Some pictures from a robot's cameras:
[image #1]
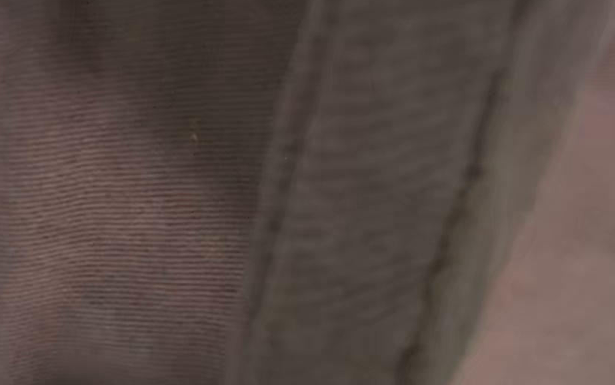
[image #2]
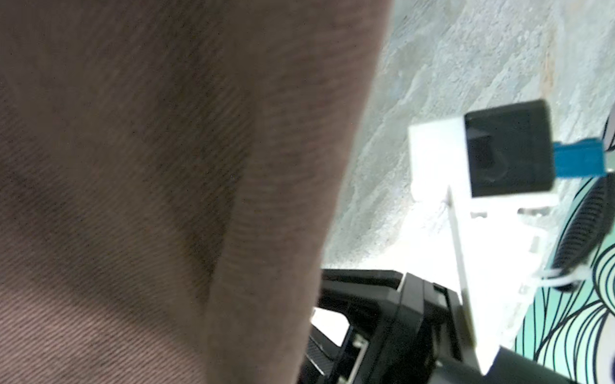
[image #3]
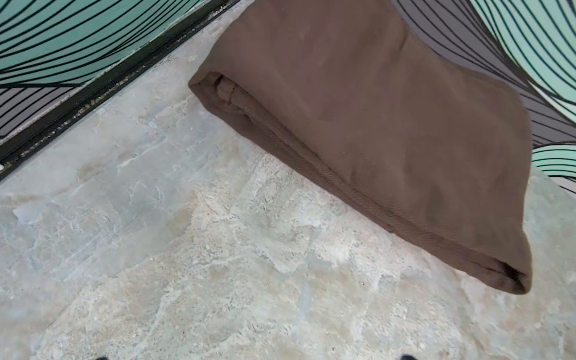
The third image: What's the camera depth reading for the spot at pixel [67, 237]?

Around 17.6cm.

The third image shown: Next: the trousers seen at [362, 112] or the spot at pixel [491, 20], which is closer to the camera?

That would be the trousers seen at [362, 112].

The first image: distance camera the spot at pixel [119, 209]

About 14.0cm.

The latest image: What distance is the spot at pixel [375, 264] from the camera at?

About 27.3cm.

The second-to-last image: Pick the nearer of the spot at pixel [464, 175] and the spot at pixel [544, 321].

The nearer one is the spot at pixel [464, 175].

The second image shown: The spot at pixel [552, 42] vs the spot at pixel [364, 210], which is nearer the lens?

Closer: the spot at pixel [364, 210]

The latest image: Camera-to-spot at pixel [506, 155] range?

Its depth is about 34.7cm.

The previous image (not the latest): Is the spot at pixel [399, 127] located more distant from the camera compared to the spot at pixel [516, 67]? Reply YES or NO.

NO

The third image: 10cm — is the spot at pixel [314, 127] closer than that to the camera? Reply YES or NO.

NO

